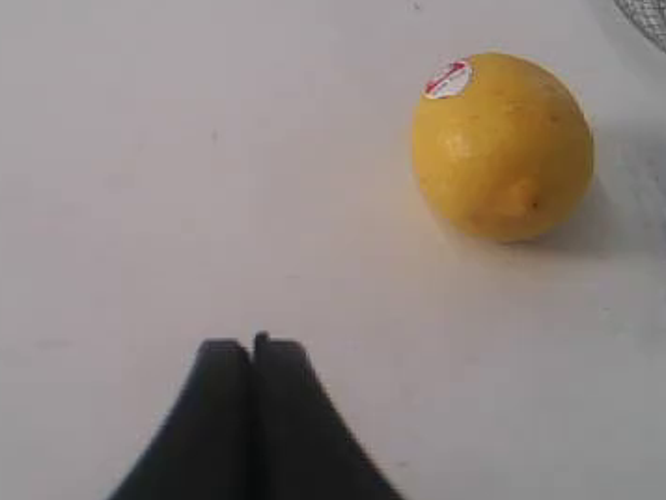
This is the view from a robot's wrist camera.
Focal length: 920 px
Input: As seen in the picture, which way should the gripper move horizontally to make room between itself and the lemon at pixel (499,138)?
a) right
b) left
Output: b
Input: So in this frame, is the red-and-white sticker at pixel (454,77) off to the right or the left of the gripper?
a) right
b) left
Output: a
